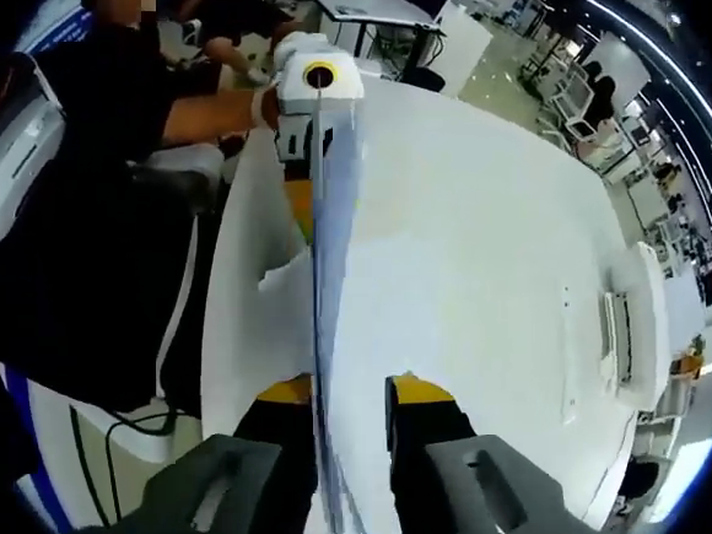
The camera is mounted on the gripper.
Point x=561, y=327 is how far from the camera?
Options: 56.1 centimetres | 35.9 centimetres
35.9 centimetres
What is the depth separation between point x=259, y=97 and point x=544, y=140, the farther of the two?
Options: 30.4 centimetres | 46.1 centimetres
30.4 centimetres
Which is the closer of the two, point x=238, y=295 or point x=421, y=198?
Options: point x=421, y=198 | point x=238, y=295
point x=238, y=295
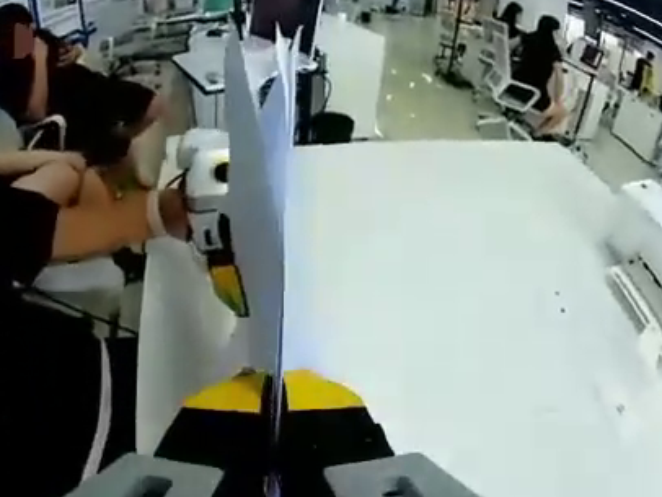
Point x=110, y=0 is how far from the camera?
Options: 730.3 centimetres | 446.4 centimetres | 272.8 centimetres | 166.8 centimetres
272.8 centimetres
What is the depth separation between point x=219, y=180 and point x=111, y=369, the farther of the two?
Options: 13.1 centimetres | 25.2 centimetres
13.1 centimetres
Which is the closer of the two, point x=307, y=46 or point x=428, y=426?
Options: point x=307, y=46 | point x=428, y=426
point x=428, y=426
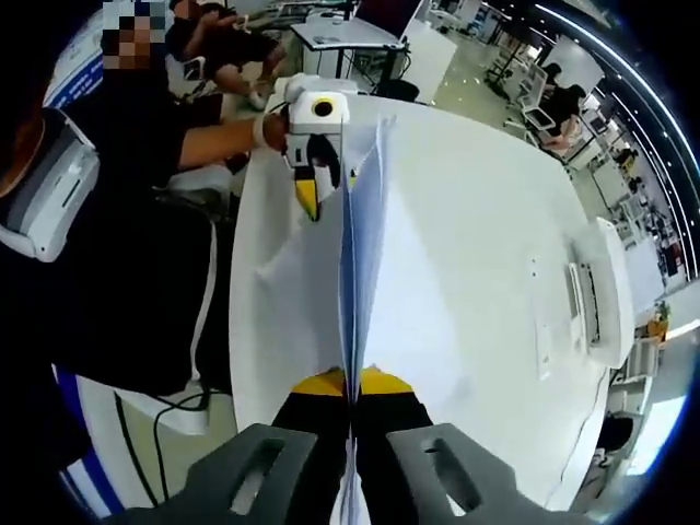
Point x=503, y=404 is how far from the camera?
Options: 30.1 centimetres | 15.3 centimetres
30.1 centimetres
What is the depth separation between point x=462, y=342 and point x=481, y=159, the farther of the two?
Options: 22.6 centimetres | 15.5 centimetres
15.5 centimetres
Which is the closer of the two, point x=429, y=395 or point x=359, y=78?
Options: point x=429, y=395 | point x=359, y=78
point x=429, y=395
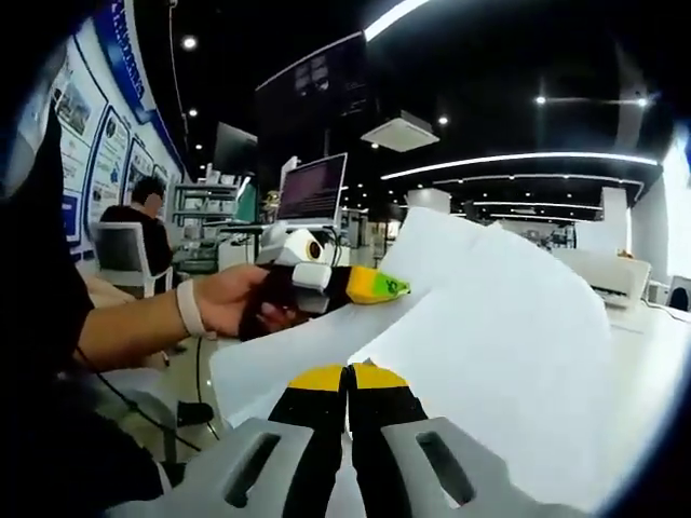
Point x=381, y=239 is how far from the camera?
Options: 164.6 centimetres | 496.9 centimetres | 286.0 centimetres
496.9 centimetres
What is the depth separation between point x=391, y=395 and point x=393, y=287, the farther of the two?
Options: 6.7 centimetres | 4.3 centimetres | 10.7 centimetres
10.7 centimetres
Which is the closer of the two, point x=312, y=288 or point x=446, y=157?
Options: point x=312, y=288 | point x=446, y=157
point x=312, y=288
